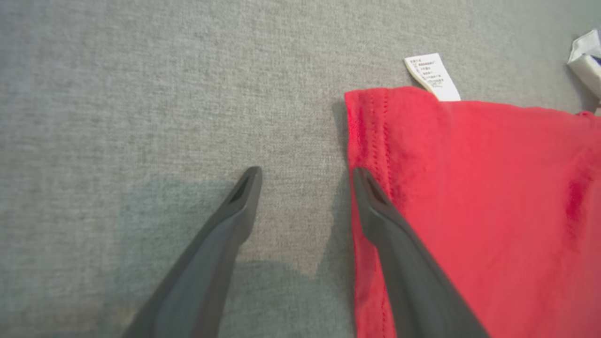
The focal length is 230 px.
distance camera to the spot at (164, 151) (centimetres):
8.5
the spot at (363, 99) to the spot at (200, 219) dist (centimetres):
8.9
the spot at (363, 99) depth (from camera) (centimetres):
10.9
farther from viewpoint the spot at (496, 23) vs the spot at (340, 214):
spot at (496, 23)
